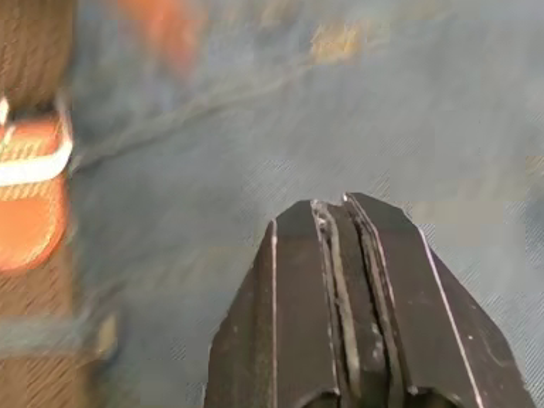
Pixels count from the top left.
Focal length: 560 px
sensor-to-surface at (182, 108) distance	215 millimeters
the surface at (448, 343) depth value	62 millimeters
the surface at (295, 131) depth estimate	216 millimeters
